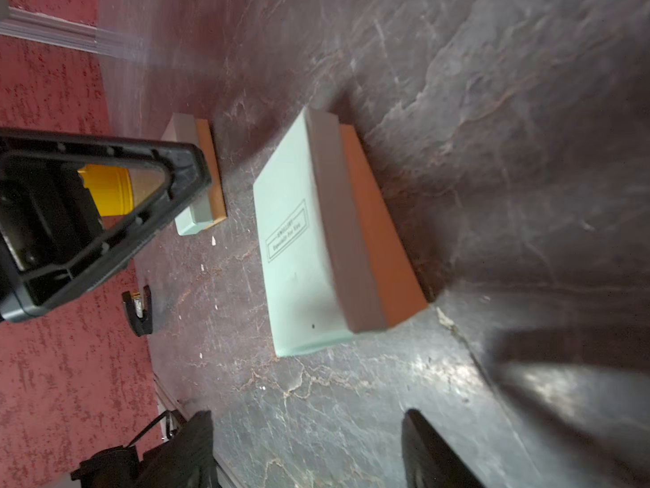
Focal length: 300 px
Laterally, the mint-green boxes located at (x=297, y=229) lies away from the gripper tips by 0.3 centimetres to the left.
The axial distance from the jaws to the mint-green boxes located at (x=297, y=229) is 4.3 centimetres.
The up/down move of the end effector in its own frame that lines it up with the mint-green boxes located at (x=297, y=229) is 4.6 centimetres up.
